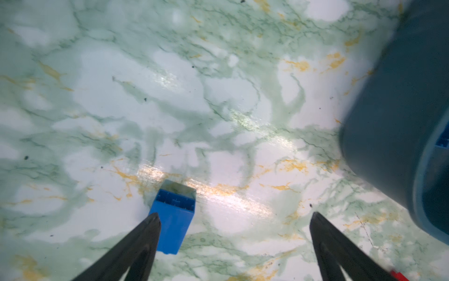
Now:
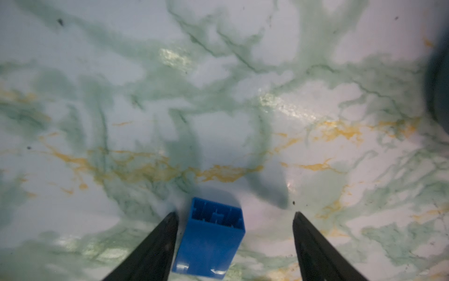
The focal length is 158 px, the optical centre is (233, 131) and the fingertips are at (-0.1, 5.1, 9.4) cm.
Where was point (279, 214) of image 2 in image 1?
[258, 220]
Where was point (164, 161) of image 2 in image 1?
[186, 180]
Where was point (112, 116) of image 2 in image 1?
[161, 150]
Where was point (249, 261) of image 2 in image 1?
[235, 259]
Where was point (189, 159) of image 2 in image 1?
[203, 179]
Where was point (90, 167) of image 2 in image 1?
[137, 182]
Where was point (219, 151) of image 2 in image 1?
[222, 174]
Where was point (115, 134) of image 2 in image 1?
[160, 161]
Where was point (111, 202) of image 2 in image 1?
[145, 207]
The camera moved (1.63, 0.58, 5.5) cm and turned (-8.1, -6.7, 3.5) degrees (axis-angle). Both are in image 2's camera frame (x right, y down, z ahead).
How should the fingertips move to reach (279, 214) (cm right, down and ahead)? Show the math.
Same point in image 1: (258, 220)
Lens distortion: small
With the camera's turn undone = (258, 220) rotated by (8.1, 6.7, -3.5) degrees = (280, 192)
Shift in y = 192 − 214 = -22 px
Pixels from centre = 192 − 131 = 61 px
Depth = (focal length × move down − pixels from centre × move ahead) ÷ shift = (158 × 0.58 − 61 × 5.5) ÷ (-22) = (91.64 − 335.5) ÷ (-22) = -243.86 ÷ (-22) = 11.1 cm
Right of the camera ≈ 3.2 cm
Down from the camera ≈ 5.5 cm
From the fingertips = (right, down, depth) − fingertips = (3.2, 5.5, 11.1) − (-0.1, 5.1, 9.4) = (3.3, 0.4, 1.7) cm
Between the fingers? maybe
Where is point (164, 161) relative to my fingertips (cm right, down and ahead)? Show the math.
Same point in image 1: (186, 180)
Lens distortion: small
With the camera's turn undone = (186, 180) rotated by (8.1, 6.7, -3.5) degrees = (209, 157)
Shift in x = 209 − 164 = 45 px
Pixels from centre = 209 − 233 = -24 px
Depth = (focal length × move right − pixels from centre × move ahead) ÷ shift = (158 × 1.63 − (-24) × 5.5) ÷ 45 = (257.54 − (-132)) ÷ 45 = 389.54 ÷ 45 = 8.7 cm
Right of the camera = (x − centre x) × depth ÷ focal length = (164 − 233) × 8.7 ÷ 158 = -3.8 cm
Down from the camera = (y − centre y) × depth ÷ focal length = (161 − 131) × 8.7 ÷ 158 = 1.7 cm
From the fingertips = (right, down, depth) − fingertips = (-3.8, 1.7, 8.7) − (-0.1, 5.1, 9.4) = (-3.7, -3.4, -0.7) cm
Between the fingers? no
